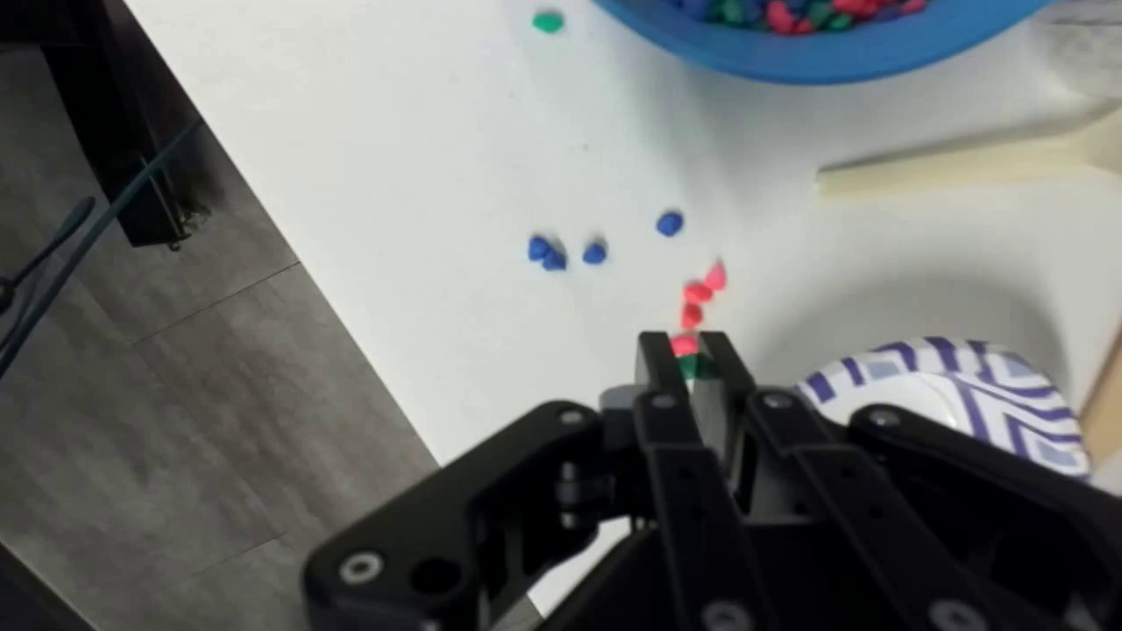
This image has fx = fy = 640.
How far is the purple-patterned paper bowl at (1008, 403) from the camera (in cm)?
22.5
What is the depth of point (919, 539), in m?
0.085
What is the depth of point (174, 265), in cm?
110.6
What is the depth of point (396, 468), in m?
1.304
